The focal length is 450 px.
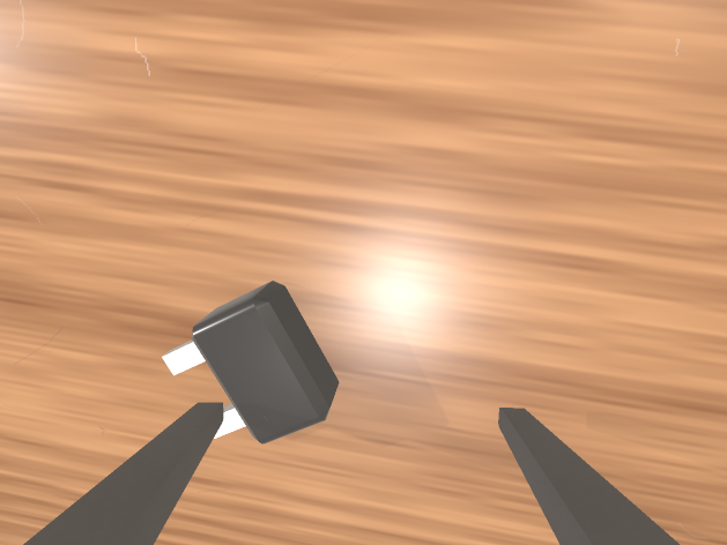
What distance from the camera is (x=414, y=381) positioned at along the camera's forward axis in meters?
0.129

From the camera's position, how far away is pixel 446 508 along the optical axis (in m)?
0.139

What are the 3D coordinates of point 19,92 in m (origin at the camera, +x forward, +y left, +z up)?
(0.120, 0.093, 0.048)

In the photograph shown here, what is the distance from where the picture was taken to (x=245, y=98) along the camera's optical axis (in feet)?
0.371

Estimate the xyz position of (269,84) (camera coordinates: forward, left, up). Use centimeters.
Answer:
(11.1, 2.3, 4.7)

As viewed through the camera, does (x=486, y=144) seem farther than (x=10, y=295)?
No

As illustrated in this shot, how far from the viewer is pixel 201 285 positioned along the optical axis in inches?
5.07

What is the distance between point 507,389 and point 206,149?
0.105m

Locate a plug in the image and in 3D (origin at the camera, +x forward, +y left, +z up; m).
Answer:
[261,364], at (0.112, 0.025, -0.023)

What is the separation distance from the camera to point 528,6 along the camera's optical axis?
3.93 inches

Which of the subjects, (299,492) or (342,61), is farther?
(299,492)

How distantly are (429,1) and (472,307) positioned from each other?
0.075 meters

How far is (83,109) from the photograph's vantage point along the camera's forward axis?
11.9 centimetres

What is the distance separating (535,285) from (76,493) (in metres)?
0.168

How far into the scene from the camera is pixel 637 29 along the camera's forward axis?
0.098m

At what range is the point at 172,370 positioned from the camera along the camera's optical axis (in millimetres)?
124

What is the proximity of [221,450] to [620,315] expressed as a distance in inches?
4.90
